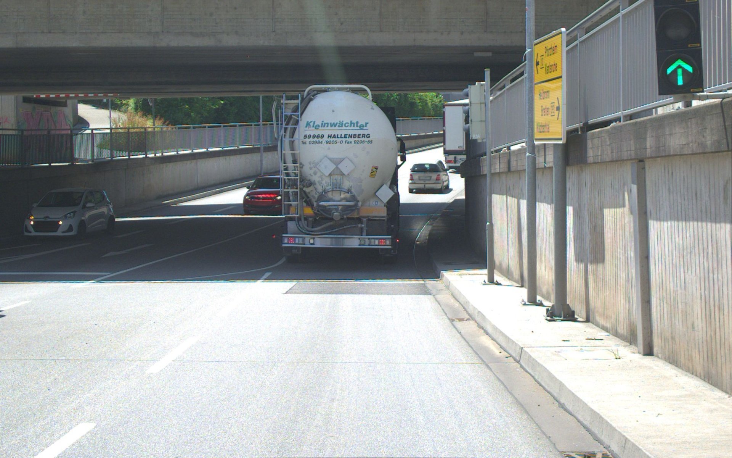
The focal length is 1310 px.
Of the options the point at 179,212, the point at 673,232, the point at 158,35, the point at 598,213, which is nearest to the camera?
the point at 673,232

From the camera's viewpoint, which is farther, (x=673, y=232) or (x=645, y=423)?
(x=673, y=232)

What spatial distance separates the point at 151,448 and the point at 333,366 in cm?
452

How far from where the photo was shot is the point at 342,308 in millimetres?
19354

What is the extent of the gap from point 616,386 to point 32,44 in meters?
21.6

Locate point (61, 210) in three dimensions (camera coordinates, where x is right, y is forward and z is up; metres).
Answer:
(-8.89, 38.45, 0.39)

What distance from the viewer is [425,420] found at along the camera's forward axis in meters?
9.67

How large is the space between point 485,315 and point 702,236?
7.74m

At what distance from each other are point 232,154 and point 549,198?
49.5m

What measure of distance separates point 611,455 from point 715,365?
216 cm

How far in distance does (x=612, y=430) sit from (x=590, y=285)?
712cm

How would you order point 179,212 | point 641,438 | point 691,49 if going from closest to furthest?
1. point 641,438
2. point 691,49
3. point 179,212

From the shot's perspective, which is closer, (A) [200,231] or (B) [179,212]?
(A) [200,231]

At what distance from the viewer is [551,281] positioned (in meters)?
19.2

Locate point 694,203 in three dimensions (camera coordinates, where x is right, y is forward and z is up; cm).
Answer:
(264, 1043, 17)

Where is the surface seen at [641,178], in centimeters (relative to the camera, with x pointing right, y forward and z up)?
(264, 1238, 43)

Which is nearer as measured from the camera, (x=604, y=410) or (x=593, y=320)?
(x=604, y=410)

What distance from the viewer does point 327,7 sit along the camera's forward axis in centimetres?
3006

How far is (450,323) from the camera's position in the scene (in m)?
17.3

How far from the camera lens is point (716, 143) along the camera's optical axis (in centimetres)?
926

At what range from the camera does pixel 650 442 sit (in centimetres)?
796

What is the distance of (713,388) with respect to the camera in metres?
10.1

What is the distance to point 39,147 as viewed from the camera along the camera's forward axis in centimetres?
4384
